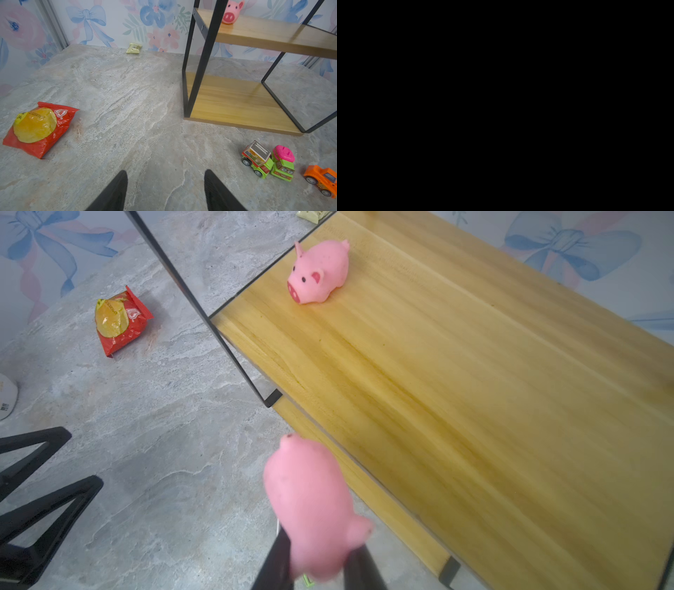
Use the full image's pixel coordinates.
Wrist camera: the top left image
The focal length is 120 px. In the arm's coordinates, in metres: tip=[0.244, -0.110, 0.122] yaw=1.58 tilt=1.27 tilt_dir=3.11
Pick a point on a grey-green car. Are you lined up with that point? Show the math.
Grey-green car: pixel (256, 157)
Where the gripper would land if it went straight down: (156, 205)
Gap right in the picture ≈ 0.169 m
Gap up in the picture ≈ 0.056 m
Picture right, in the arm's axes = (cos(yaw), sin(yaw)) = (cos(1.58), sin(1.58)) = (-0.009, 1.000)
Picture up, in the arm's axes = (-sin(yaw), cos(yaw)) = (-1.000, -0.009)
Move = gap right * picture right + gap up * picture up = 0.169 * (-0.009, 1.000) + 0.056 * (-1.000, -0.009) = (-0.058, 0.168) m
New position = tip + move = (0.244, -0.110) + (-0.058, 0.168) = (0.186, 0.058) m
Length of the move = sqrt((-0.058)^2 + 0.168^2) = 0.178 m
Lined up (within 0.02 m)? 0.178 >= 0.02, so no
